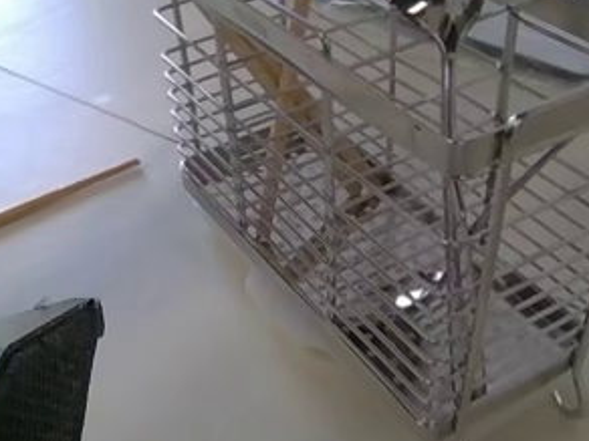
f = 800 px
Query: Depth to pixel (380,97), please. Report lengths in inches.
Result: about 8.2 inches
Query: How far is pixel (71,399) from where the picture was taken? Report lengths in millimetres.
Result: about 89 millimetres
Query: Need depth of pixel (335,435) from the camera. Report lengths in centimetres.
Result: about 29.7 centimetres
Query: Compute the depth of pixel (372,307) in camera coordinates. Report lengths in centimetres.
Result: about 31.1 centimetres
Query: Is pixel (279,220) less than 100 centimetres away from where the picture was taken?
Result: yep
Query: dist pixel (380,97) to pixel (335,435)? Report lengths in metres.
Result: about 0.144 metres
